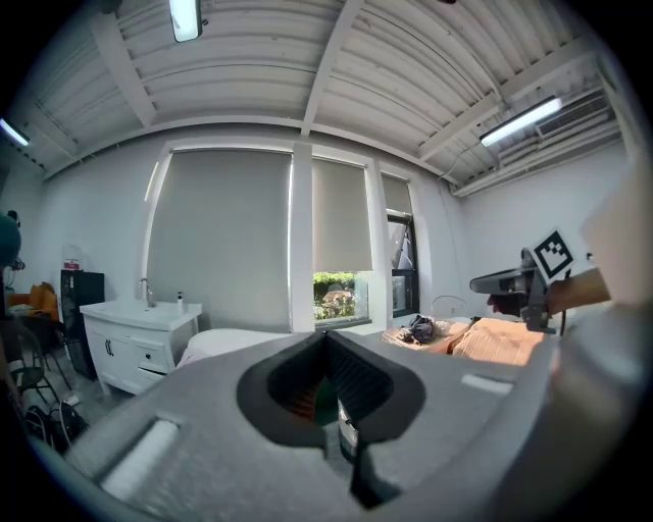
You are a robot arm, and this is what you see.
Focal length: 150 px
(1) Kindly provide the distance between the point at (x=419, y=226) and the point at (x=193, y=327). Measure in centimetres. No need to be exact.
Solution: 292cm
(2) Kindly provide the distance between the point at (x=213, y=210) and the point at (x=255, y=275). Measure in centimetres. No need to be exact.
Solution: 80cm
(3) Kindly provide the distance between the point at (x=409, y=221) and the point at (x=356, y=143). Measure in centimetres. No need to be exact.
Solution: 140cm
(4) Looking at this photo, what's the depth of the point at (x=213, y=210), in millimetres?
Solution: 1329mm
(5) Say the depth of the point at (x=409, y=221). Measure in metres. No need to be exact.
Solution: 2.22m
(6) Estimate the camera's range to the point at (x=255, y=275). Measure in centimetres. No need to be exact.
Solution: 141cm
